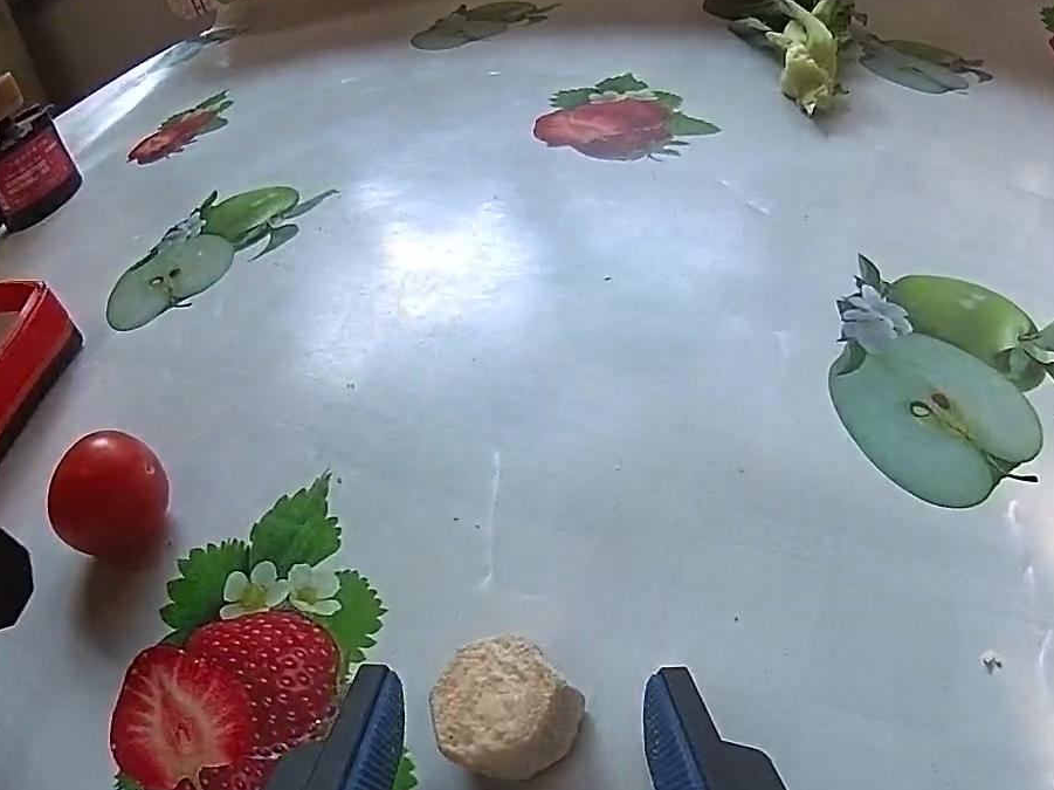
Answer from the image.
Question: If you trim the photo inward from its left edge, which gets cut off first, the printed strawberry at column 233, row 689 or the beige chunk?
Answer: the printed strawberry

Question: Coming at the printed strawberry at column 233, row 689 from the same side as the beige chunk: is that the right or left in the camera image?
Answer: right

